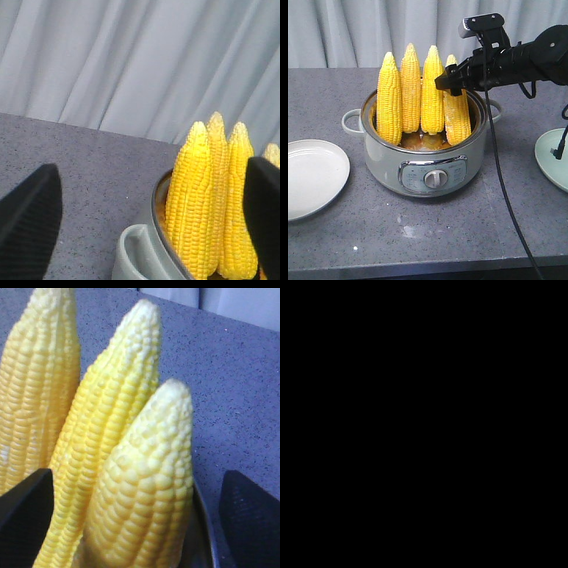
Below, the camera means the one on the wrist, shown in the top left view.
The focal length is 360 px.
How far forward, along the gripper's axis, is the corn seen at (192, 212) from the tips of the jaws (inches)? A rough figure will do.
7 inches in the pointing direction.
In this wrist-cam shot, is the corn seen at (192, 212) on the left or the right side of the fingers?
It's right for the corn seen at (192, 212).
